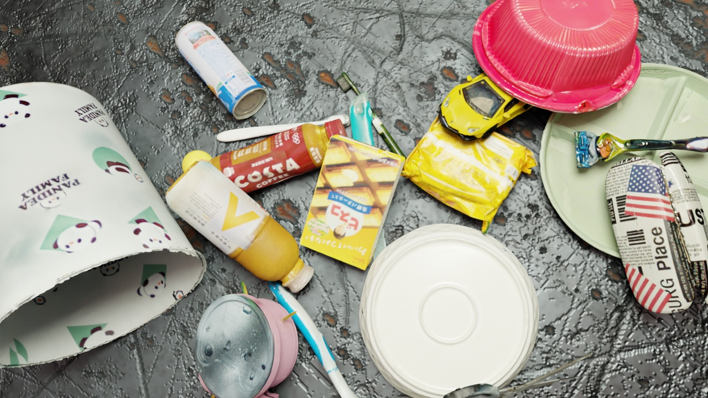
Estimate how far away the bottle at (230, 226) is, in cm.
59.1
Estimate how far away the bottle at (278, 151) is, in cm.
62.9
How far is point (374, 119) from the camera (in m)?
0.631
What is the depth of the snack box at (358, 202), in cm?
59.4
